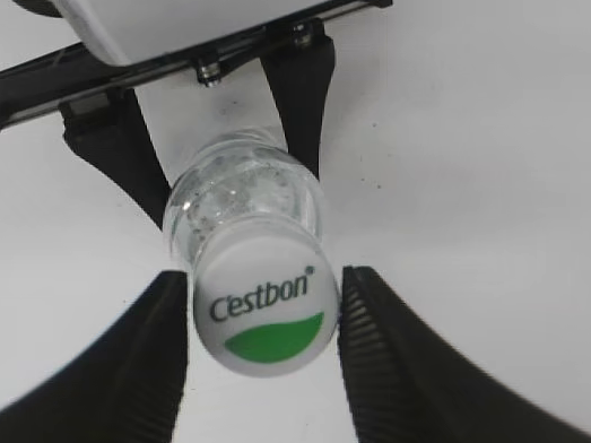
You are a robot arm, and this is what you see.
How far from the camera would you say pixel column 49, row 390 is?
A: 0.076 m
B: 0.143 m
C: 0.040 m
A: 0.076 m
Depth to the white cap seen at column 264, row 315, please.
A: 0.063 m
B: 0.117 m
B: 0.117 m
What's the distance to pixel column 345, row 242 from the camera position?
A: 0.535 m
B: 0.305 m
B: 0.305 m
Estimate the camera's range to pixel column 150, row 41.
A: 0.063 m
B: 0.124 m
B: 0.124 m
How far does the camera sit from pixel column 483, row 115?
A: 0.304 m
B: 0.160 m
A: 0.304 m
what is distance of pixel column 18, row 158 to the camera
A: 0.572 m
B: 0.276 m
C: 0.133 m
B: 0.276 m
